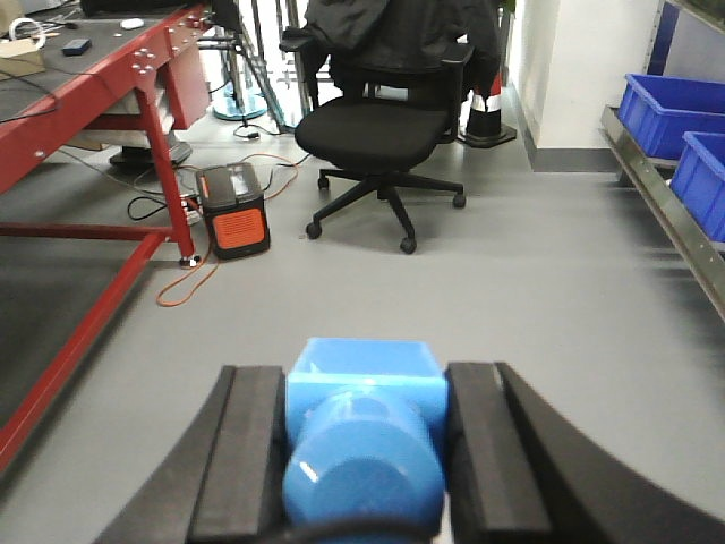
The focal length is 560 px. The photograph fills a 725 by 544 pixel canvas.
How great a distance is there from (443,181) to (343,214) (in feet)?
1.382

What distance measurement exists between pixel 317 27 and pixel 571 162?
3.982ft

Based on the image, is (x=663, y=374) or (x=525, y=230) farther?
(x=525, y=230)

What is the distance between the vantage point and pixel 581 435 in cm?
8.8

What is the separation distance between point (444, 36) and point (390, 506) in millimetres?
2083

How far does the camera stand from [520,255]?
2007mm

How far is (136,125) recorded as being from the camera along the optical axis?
1758 mm

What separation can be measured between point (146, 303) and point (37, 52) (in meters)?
0.821

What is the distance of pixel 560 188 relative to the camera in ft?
7.781

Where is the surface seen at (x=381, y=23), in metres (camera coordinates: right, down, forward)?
(0.077, -0.826, 2.024)

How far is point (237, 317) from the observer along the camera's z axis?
1.811m

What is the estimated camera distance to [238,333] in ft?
5.749

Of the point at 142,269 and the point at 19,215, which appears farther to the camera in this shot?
the point at 19,215

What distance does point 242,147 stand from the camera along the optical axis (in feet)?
9.366

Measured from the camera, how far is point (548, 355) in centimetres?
162.2

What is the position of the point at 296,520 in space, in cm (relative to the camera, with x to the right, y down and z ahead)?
(-1.0, 4.0, 8.5)

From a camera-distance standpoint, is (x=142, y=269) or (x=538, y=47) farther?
(x=538, y=47)

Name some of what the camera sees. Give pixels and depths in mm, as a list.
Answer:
- red-framed dark grey conveyor (109, 93): 1481 mm
